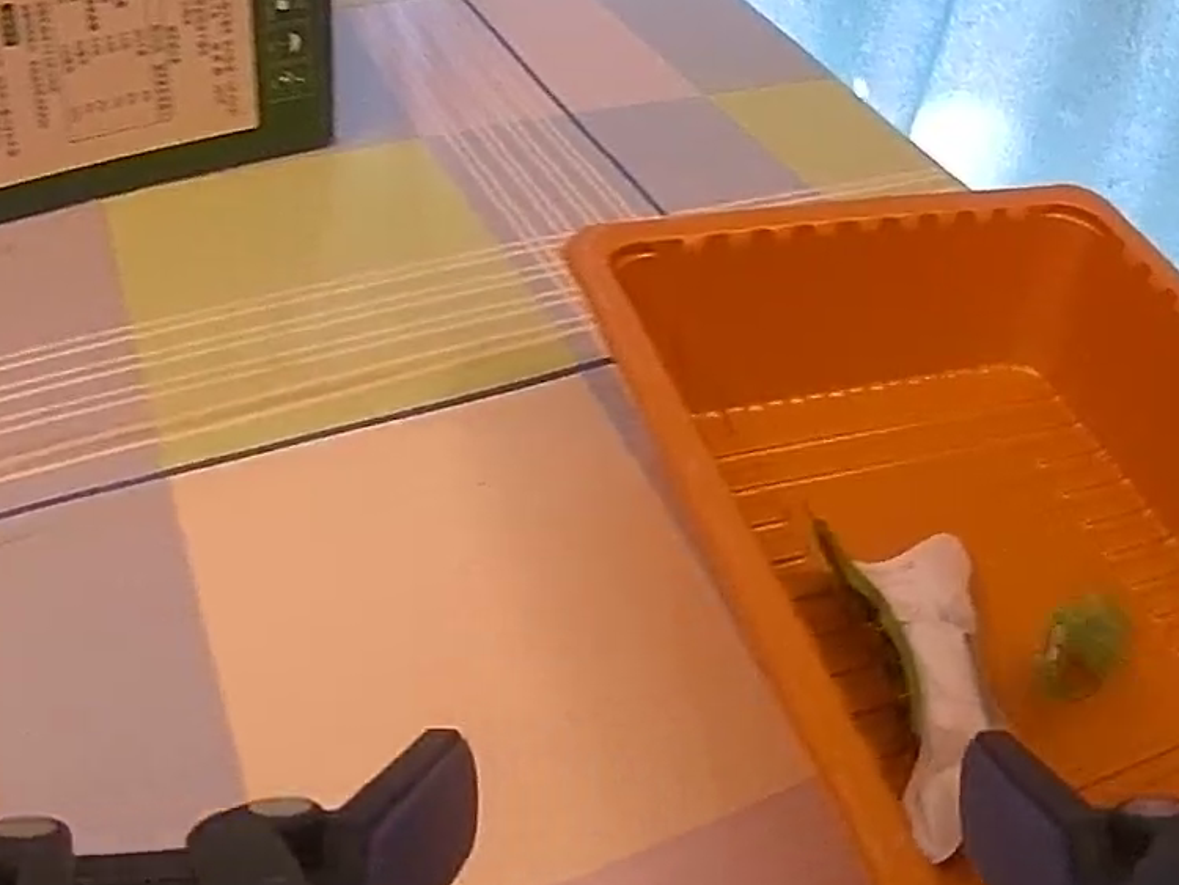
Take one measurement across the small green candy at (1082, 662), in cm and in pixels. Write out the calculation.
True span ≈ 3.1 cm
Opposite edges: (1082, 598), (1082, 698)
Span in pixels = 698 - 598 = 100 px
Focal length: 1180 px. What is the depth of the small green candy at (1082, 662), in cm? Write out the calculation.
Depth = focal length × true span / span in pixels = 1180 × 3.1 / 100 = 36.6 cm
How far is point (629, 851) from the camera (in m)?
0.289
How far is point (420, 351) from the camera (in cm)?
41.1
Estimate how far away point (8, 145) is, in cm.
41.1
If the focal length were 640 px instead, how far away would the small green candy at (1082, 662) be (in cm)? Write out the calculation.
Depth = focal length × true span / span in pixels = 640 × 3.1 / 100 = 19.8 cm
